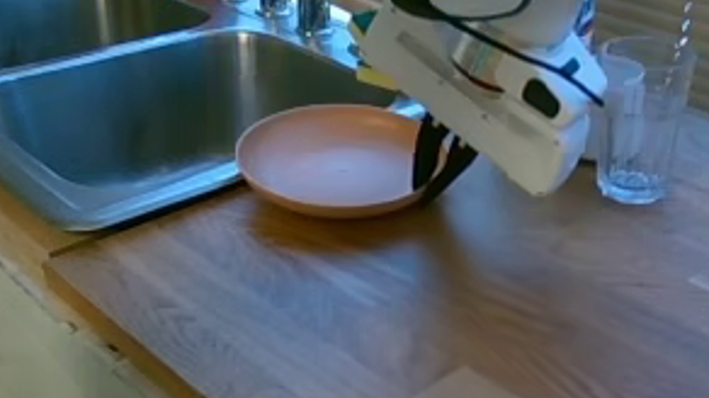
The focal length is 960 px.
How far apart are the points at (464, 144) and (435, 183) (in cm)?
5.6
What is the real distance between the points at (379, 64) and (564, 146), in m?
0.175
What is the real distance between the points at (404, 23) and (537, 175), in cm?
15.7
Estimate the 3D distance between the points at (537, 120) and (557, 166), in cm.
4.0
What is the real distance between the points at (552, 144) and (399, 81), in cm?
14.5
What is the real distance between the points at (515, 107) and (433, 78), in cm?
8.2
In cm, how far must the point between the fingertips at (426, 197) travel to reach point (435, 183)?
3.5
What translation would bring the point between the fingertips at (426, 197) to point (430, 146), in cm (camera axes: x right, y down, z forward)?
0.6, -3.9, -5.0
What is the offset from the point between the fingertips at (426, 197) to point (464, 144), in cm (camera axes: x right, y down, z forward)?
3.5, -3.8, -7.3
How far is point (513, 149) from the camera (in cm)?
74.3
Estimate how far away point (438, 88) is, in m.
0.754
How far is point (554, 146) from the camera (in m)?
0.711
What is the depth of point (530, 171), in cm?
74.4
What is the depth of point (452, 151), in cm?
78.9
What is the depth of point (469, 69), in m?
0.694
